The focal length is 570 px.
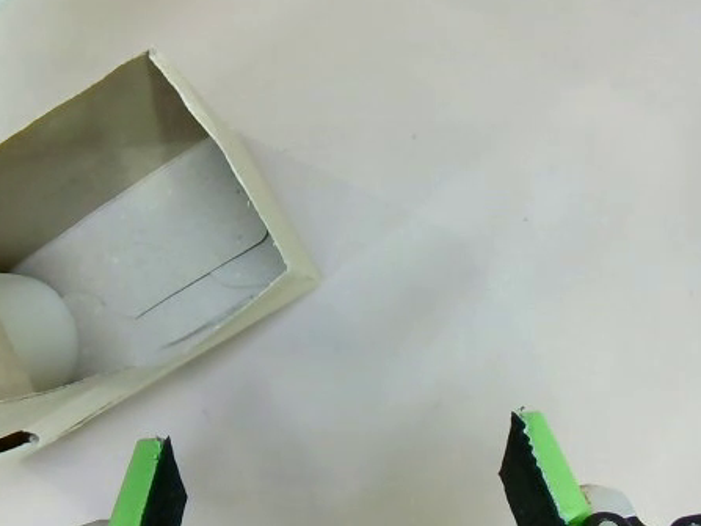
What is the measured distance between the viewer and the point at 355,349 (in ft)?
0.785

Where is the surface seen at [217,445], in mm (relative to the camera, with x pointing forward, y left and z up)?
(238, 59, -80)

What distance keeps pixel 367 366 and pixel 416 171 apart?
0.087 meters

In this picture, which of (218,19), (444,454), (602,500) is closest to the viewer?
(602,500)

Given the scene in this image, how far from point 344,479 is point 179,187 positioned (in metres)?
0.151

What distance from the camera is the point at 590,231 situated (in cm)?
23.8

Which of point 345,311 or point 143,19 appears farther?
point 143,19

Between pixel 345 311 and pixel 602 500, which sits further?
pixel 345 311

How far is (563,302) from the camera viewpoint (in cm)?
23.5

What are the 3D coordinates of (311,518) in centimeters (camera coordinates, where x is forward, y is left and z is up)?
(23.0, 1.6, -11.1)

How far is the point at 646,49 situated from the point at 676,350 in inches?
5.80

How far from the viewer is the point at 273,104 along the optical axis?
0.256 metres

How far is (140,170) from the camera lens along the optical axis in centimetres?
24.5

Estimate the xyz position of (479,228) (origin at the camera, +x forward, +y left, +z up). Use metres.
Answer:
(0.242, -0.056, 0.015)

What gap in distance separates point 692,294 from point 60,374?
289 millimetres

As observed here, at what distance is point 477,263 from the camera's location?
0.240 meters

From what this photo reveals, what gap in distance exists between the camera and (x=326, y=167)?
0.821ft

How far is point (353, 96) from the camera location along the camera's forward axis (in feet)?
0.832

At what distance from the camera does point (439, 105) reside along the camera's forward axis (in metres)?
0.250

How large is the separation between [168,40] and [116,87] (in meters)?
0.109

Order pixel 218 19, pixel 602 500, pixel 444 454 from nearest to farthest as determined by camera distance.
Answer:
pixel 602 500, pixel 444 454, pixel 218 19

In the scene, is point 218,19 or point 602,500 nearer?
point 602,500

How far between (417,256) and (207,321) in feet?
0.315
